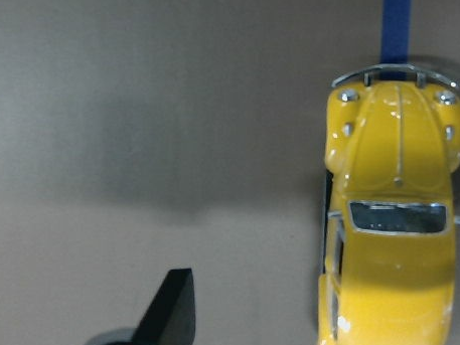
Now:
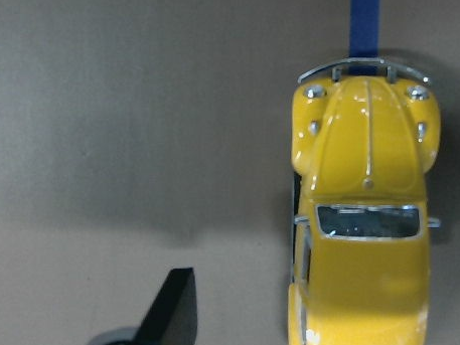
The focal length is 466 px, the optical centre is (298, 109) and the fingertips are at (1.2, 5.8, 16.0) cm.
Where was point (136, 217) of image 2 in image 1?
[173, 202]
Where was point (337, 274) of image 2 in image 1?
[369, 265]
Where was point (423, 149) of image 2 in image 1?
[450, 150]
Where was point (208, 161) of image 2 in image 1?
[245, 156]
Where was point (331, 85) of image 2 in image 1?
[364, 90]
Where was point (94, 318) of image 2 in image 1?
[134, 300]
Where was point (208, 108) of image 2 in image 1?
[246, 107]
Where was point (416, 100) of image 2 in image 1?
[444, 104]
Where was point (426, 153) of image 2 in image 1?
[453, 154]
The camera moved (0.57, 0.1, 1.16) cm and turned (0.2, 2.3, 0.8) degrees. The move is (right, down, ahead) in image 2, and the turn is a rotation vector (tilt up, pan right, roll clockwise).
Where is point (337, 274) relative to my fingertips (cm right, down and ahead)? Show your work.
In image 1: (369, 265)
Lens distortion: small
With the camera's turn undone = (369, 265) rotated by (-0.2, -2.3, -0.8) degrees = (352, 265)
Parallax in x = 352 - 337 = 15 px
Pixels from centre = 352 - 298 = 54 px
Depth = (focal length × move right - pixels from centre × move ahead) / parallax = (466 × 0.57 - 54 × 1.16) / 15 = (265.62 - 62.64) / 15 = 202.98 / 15 = 13.5 cm
Right of the camera = (x - centre x) × depth / focal length = (337 - 298) × 13.5 / 466 = 1.1 cm
Down from the camera = (y - centre y) × depth / focal length = (274 - 109) × 13.5 / 466 = 4.8 cm
From the fingertips = (right, down, depth) - fingertips = (1.1, 4.8, 13.5) - (1.2, 5.8, 16.0) = (-0.1, -1.0, -2.5) cm
Would closing now pinch that exact spot? maybe
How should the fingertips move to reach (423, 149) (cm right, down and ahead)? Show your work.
In image 1: (450, 150)
Lens distortion: small
With the camera's turn undone = (450, 150) rotated by (-0.2, -2.3, -0.8) degrees = (430, 149)
Parallax in x = 430 - 423 = 7 px, too small to triangulate
Estimated depth ≈ 14.3 cm
Right of the camera = (x - centre x) × depth / focal length = (423 - 298) × 14.3 / 466 = 3.8 cm
Down from the camera = (y - centre y) × depth / focal length = (149 - 109) × 14.3 / 466 = 1.2 cm
From the fingertips = (right, down, depth) - fingertips = (3.8, 1.2, 14.3) - (1.2, 5.8, 16.0) = (2.6, -4.6, -1.7) cm
Would closing now pinch that exact spot? no
